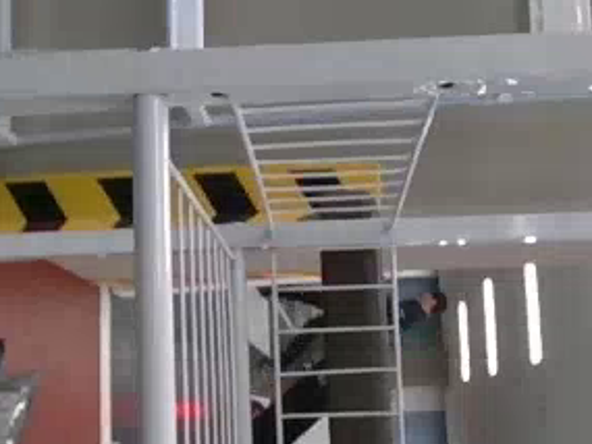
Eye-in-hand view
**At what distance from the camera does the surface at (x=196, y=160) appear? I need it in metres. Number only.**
1.63

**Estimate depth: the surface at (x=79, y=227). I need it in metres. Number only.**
1.61

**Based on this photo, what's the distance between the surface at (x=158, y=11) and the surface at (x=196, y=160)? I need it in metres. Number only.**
0.32

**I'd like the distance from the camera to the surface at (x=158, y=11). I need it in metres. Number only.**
1.70

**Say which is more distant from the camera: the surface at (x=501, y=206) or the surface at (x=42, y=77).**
surface at (x=501, y=206)

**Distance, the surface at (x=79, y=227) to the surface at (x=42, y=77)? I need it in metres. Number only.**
1.39

